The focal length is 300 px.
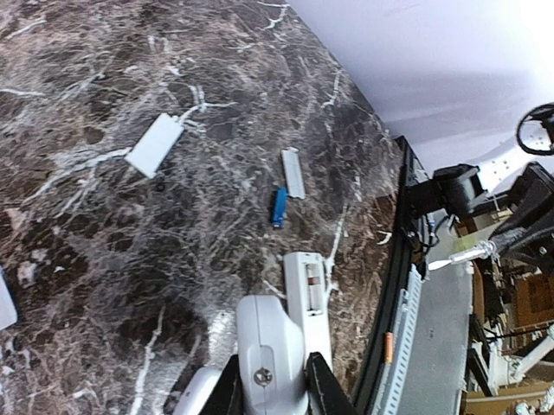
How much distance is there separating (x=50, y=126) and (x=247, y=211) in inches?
7.24

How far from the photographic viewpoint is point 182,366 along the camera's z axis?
18.7 centimetres

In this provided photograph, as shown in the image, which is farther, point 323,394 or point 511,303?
point 511,303

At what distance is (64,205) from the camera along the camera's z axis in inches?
6.57

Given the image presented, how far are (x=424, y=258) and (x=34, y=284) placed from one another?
1.970ft

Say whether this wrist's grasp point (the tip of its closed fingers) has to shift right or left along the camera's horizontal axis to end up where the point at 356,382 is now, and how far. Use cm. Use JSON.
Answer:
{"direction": "right", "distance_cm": 10.0}

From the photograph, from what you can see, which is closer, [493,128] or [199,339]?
[199,339]

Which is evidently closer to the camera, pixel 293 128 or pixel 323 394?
pixel 323 394

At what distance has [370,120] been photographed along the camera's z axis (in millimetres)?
553

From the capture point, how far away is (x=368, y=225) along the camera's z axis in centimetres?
41.4

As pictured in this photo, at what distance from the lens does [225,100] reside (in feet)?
0.98

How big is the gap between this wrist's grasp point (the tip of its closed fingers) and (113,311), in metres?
0.13

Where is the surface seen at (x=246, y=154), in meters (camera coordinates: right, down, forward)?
(-0.023, -0.055, 0.295)

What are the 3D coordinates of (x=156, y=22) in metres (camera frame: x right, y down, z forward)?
(-0.124, -0.204, 0.264)

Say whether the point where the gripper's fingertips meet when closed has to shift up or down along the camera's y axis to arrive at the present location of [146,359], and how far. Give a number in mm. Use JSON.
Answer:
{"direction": "down", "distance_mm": 48}

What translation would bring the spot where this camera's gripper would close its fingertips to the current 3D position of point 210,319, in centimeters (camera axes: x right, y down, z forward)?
(-4.8, 3.1, 12.3)

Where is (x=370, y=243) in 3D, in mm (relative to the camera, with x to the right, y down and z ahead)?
(144, 49, 405)

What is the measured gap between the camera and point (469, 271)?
2.468ft

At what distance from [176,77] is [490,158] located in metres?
0.52

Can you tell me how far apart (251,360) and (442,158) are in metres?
0.79

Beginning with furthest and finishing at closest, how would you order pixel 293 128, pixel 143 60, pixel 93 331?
pixel 293 128 → pixel 143 60 → pixel 93 331

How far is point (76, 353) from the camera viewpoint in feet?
0.47

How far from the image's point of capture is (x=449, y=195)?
0.46 m

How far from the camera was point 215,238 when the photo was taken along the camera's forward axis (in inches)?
9.54

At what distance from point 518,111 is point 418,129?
27.3 cm

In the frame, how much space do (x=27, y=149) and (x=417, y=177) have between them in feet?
2.29

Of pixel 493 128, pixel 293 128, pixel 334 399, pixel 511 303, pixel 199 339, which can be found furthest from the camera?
pixel 511 303
